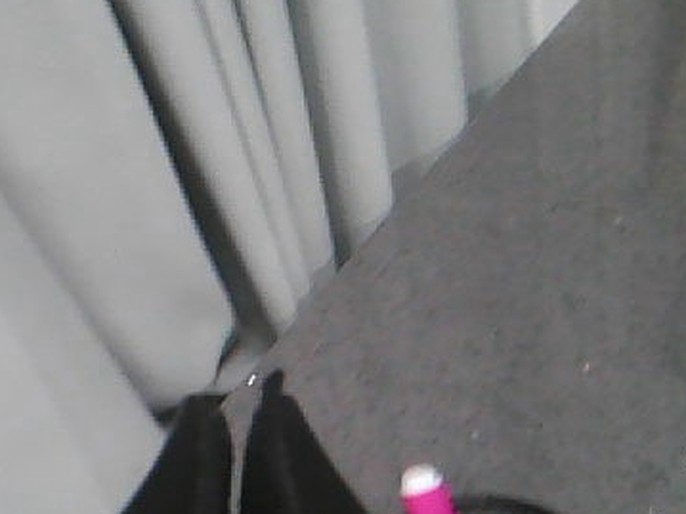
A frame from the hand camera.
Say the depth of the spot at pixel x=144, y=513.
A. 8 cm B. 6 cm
A.
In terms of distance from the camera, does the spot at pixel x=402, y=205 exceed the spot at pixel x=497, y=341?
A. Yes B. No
A.
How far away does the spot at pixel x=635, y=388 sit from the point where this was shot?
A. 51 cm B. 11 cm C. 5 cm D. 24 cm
A.
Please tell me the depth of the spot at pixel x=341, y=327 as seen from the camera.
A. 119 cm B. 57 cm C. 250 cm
B.
